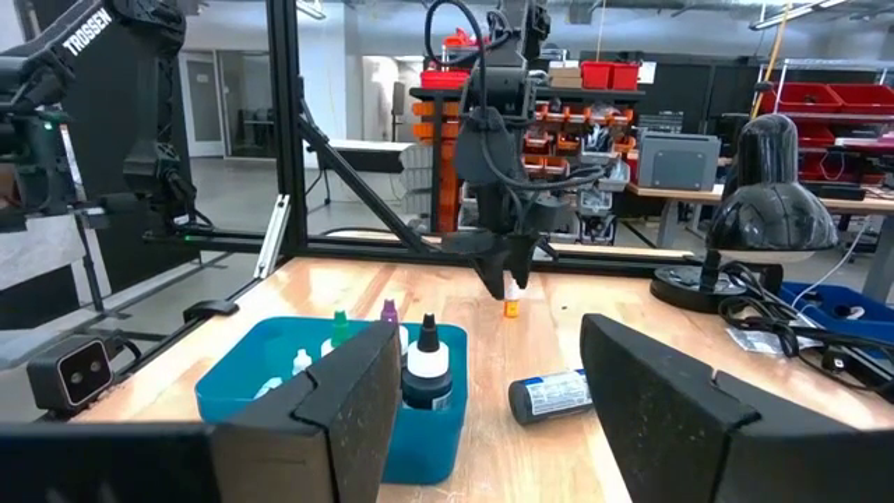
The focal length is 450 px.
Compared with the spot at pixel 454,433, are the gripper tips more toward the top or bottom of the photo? The gripper tips are closer to the top edge than the spot at pixel 454,433.
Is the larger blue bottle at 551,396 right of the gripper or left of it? My answer: right.
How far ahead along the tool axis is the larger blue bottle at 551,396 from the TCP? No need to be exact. 22cm ahead.
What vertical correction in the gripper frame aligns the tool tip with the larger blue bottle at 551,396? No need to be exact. You'd move 19cm down.
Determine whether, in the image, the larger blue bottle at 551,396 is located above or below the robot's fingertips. In the image, the larger blue bottle at 551,396 is below the robot's fingertips.
